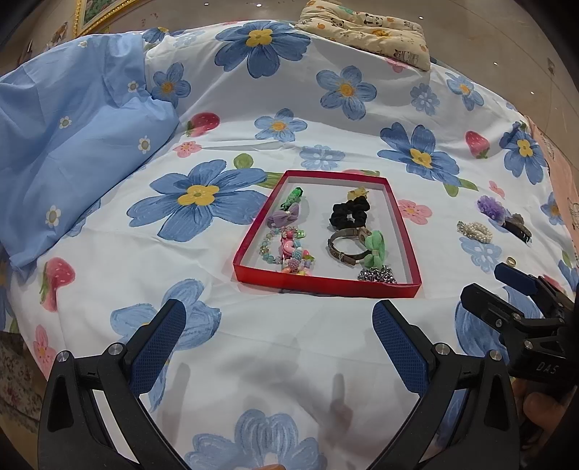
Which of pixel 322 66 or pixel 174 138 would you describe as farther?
pixel 174 138

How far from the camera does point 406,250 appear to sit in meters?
0.258

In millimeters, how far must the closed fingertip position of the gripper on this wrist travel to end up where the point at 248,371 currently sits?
65

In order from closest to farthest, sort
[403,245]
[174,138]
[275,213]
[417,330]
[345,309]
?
1. [417,330]
2. [345,309]
3. [403,245]
4. [275,213]
5. [174,138]

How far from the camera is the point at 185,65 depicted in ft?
1.663

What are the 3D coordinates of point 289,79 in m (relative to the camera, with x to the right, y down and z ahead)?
(0.029, -0.445, 0.514)

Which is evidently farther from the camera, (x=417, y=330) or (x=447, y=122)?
(x=447, y=122)

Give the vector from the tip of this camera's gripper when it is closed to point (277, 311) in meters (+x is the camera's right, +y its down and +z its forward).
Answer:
(-0.001, 0.025, 0.045)

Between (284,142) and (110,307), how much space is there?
20.63 inches

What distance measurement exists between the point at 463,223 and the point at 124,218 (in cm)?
65.2

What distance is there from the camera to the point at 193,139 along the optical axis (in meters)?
0.585

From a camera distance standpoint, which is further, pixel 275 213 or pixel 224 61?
pixel 224 61

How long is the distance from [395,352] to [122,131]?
0.666m

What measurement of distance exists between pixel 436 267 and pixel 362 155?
1.213ft

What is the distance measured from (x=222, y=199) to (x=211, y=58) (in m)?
0.494

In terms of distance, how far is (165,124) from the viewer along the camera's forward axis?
55.3 centimetres

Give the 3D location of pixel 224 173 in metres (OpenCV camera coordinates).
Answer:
(-0.120, -0.143, 0.470)

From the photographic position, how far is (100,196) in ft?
1.305

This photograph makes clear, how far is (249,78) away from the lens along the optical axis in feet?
1.713

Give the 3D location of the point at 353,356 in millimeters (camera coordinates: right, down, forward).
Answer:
(57, 90, 146)

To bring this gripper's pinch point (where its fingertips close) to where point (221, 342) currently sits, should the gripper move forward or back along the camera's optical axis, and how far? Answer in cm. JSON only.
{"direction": "forward", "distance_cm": 2.2}

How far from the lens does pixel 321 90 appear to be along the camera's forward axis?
521 mm

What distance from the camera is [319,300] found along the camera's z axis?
18.9 cm

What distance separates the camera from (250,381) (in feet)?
0.442

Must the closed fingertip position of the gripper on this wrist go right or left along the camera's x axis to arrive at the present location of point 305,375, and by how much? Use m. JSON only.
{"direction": "right", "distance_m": 0.019}

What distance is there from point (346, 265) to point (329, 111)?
49.0cm

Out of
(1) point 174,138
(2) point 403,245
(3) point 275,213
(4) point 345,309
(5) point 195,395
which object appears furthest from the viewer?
(1) point 174,138
